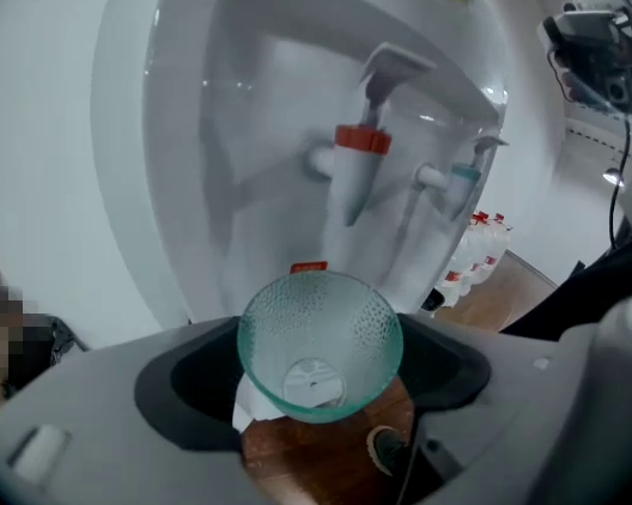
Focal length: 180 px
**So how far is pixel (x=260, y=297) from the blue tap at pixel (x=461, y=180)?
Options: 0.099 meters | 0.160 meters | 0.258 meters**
0.160 meters

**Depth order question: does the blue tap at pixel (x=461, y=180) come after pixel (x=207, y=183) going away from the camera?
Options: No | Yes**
Yes

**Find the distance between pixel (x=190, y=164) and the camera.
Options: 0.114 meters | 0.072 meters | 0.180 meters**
0.072 meters

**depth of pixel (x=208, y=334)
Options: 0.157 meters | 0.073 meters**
0.073 meters

